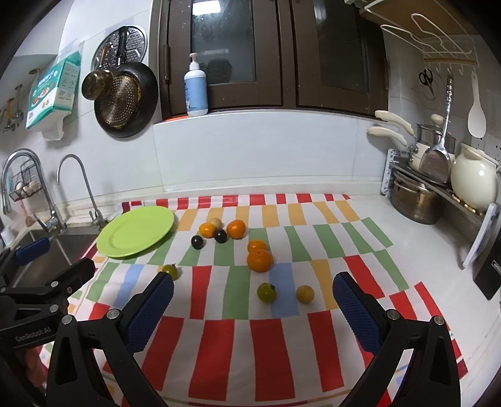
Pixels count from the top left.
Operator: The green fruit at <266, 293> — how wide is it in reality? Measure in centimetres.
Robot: Approximately 2.8 cm
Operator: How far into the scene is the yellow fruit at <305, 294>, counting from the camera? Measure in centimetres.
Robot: Approximately 24.7 cm
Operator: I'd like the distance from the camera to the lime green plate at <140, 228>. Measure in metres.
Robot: Approximately 0.432 m
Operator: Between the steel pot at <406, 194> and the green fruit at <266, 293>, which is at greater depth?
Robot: The steel pot
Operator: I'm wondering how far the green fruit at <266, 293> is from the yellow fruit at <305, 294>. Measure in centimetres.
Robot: Approximately 5.4 cm
